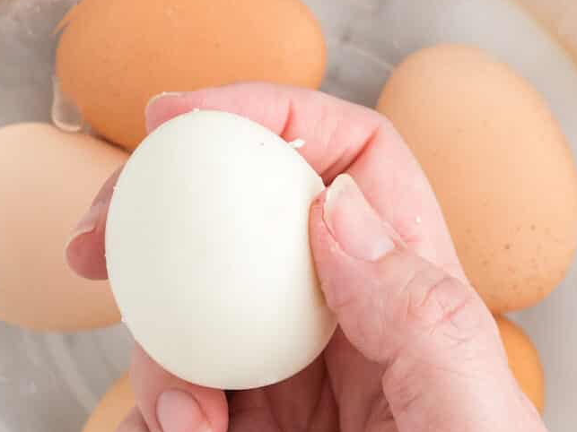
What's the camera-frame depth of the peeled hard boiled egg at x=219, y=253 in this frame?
368 millimeters.
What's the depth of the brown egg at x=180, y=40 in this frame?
433 millimeters.
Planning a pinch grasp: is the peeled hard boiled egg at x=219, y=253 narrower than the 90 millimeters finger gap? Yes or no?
Yes
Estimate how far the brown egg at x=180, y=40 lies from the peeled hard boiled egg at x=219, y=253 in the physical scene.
Roughly 76 millimeters in a straight line.
